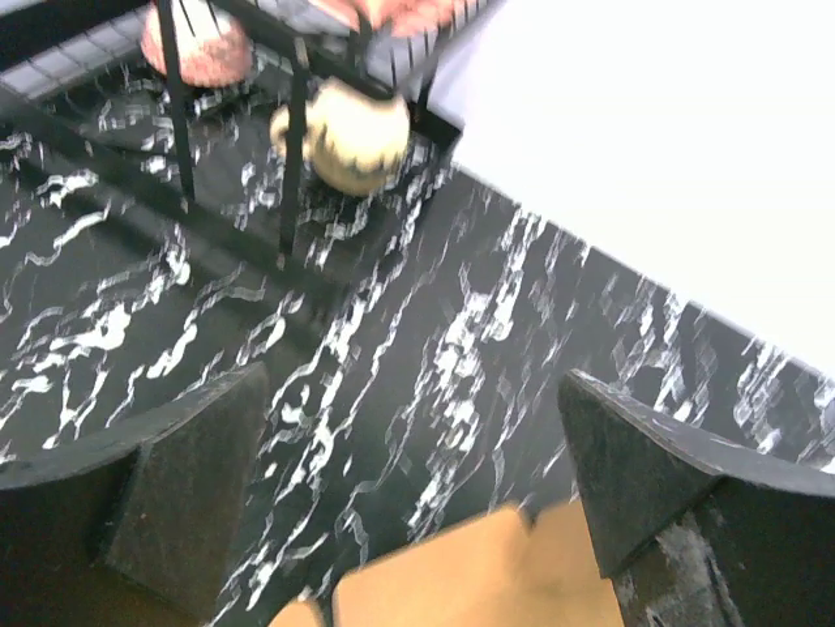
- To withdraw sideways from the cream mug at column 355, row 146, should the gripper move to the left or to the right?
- Right.
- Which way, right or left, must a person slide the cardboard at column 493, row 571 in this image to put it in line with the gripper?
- Left.
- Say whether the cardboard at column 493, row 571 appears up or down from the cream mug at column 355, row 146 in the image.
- Down.
